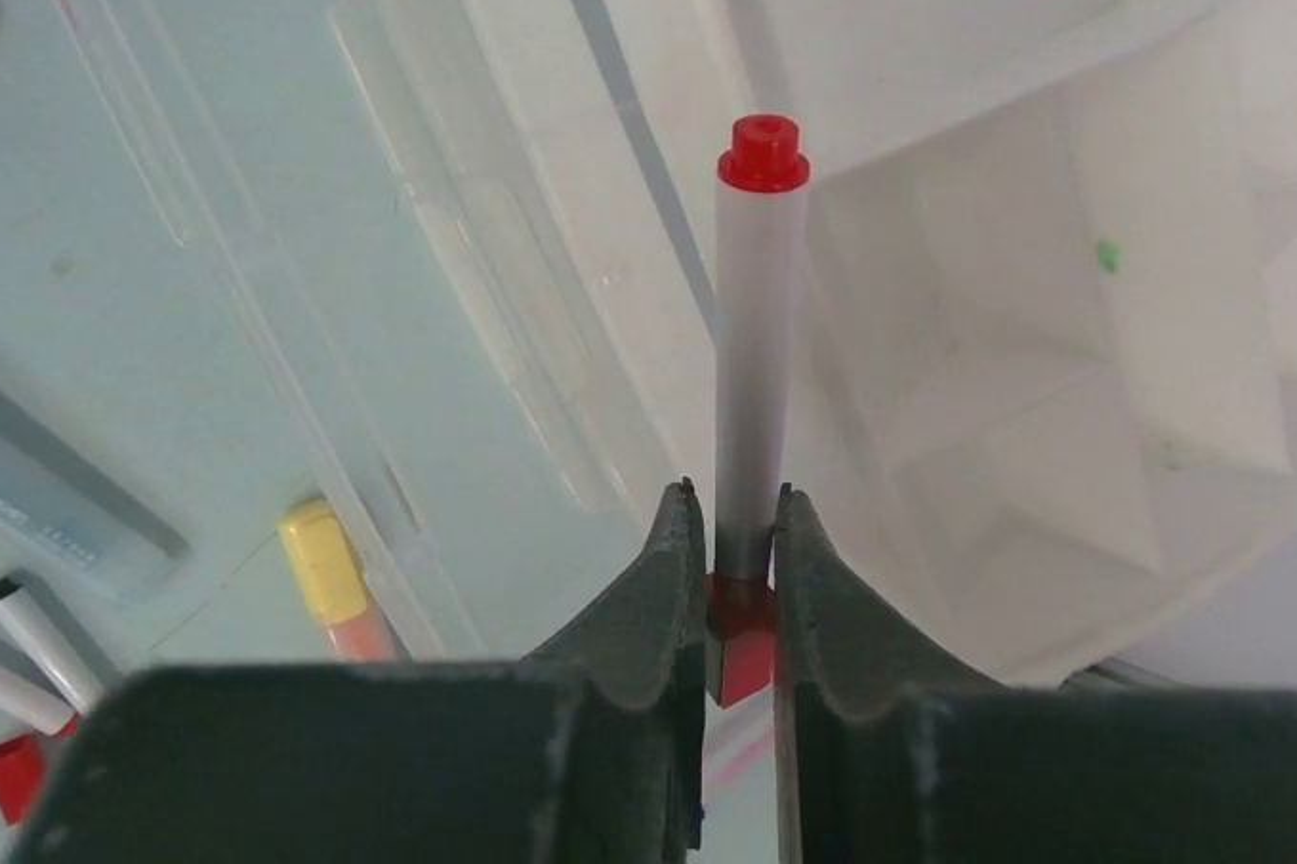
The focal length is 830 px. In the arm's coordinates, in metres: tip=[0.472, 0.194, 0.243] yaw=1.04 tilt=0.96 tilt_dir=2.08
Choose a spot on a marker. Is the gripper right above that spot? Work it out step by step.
Marker: pixel (8, 601)
Spot straight below the gripper: (418, 399)
Offset right in the image: about -0.130 m
Offset up in the image: about -0.057 m
Image right, in the arm's axes = (cos(yaw), sin(yaw)) = (cos(1.04), sin(1.04)) = (0.506, 0.862)
Image up, in the arm's axes = (-sin(yaw), cos(yaw)) = (-0.862, 0.506)
Move = offset right * image right + offset up * image up = -0.130 * (0.506, 0.862) + (-0.057) * (-0.862, 0.506) = (-0.017, -0.141) m
Target = tip + move = (0.472, 0.194) + (-0.017, -0.141) = (0.455, 0.053) m
Length of the move = sqrt((-0.017)^2 + (-0.141)^2) = 0.142 m
Lined up (within 0.02 m)? 0.142 >= 0.02, so no
